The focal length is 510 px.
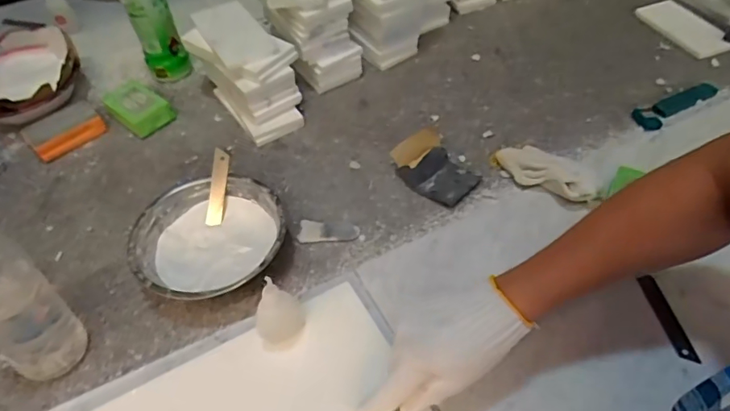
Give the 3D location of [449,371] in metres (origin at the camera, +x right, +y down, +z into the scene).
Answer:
(0.068, 0.134, 0.408)

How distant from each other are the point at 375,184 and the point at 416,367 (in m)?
0.295

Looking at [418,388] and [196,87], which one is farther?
[196,87]

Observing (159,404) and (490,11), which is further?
(490,11)

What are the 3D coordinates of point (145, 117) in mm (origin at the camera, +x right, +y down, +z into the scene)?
(-320, -129, 738)

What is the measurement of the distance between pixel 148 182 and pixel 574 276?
53.4 centimetres

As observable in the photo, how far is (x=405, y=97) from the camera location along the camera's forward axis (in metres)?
0.771

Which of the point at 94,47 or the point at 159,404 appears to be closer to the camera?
the point at 159,404

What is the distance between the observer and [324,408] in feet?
1.484

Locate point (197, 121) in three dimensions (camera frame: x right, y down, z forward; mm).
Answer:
(-254, -127, 766)

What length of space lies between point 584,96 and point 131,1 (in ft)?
2.226

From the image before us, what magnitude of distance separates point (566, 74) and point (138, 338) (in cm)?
70.6

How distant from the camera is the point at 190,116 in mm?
779

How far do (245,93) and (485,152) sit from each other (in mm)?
332

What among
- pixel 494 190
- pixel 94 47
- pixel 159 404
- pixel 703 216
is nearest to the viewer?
pixel 703 216

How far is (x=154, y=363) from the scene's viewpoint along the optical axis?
496 mm

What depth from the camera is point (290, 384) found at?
468mm

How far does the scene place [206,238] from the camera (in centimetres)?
58.8

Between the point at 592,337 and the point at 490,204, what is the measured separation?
7.50 inches

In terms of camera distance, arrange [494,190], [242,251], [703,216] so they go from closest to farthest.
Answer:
[703,216], [242,251], [494,190]

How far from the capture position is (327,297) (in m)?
0.523

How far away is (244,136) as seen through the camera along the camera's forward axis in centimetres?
73.2

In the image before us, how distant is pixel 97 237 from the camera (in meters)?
0.618
